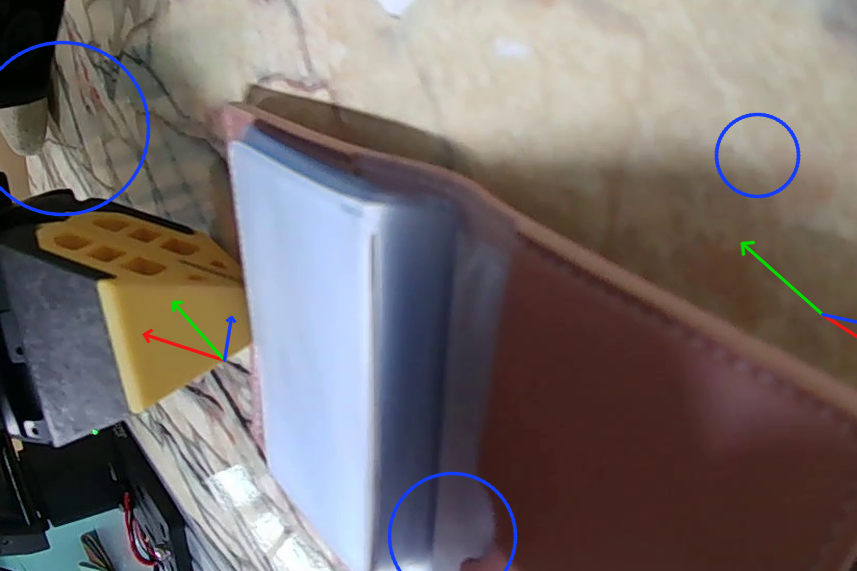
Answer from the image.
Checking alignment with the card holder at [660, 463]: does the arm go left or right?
Looks like right.
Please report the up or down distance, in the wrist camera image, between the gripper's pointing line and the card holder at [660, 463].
About 2.4 cm up.
